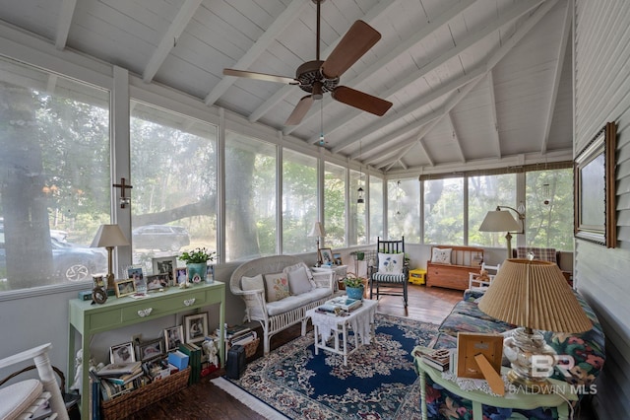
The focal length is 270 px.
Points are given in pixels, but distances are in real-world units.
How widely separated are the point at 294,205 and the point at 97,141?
2772mm

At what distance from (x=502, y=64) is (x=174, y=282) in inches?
193

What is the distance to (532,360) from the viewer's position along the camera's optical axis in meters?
1.25

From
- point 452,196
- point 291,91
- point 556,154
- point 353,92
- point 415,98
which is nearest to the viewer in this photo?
point 353,92

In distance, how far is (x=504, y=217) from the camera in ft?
11.2

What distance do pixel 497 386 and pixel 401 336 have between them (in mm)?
2353

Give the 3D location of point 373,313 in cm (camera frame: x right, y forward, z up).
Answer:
(70, 324, -123)

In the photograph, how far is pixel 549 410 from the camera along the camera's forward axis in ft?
4.43

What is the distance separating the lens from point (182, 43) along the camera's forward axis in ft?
8.41

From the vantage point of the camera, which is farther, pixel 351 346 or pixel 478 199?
pixel 478 199

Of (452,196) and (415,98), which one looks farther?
(452,196)

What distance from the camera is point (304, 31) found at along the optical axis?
2.65 meters

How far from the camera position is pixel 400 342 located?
3252 millimetres

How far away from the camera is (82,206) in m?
2.40

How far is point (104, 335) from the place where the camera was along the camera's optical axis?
242 centimetres

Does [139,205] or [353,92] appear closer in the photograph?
[353,92]

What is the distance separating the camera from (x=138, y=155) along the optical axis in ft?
9.03

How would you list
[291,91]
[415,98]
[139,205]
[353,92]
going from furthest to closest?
[415,98] → [291,91] → [139,205] → [353,92]

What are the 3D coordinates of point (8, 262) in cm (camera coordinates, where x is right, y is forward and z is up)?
(-230, 204, -39)

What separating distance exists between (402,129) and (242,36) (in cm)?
344

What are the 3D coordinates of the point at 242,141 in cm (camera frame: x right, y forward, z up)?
(-102, 381, 96)

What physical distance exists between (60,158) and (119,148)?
17.1 inches

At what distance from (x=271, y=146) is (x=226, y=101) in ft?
3.25
